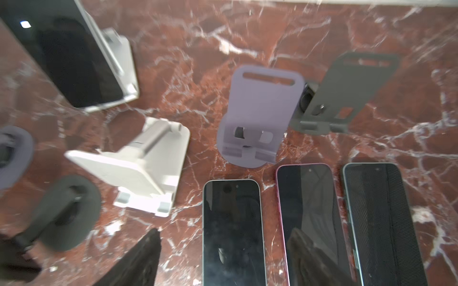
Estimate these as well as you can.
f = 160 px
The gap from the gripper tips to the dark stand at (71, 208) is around 22.2 centimeters.
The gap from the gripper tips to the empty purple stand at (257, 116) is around 10.0 centimeters.
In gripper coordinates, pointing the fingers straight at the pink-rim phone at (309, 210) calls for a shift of 10.8 centimeters right and 6.8 centimeters down.
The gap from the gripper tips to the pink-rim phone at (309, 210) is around 15.0 centimeters.
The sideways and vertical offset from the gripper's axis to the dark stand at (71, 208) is 19.0 centimeters left and 7.2 centimeters down.
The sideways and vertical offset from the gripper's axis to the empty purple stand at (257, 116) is 3.5 centimeters right and 4.1 centimeters up.
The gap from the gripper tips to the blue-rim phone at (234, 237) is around 11.3 centimeters.
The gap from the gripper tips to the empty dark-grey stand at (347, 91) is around 17.7 centimeters.
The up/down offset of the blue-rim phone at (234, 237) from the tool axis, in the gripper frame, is 9.2 centimeters down.
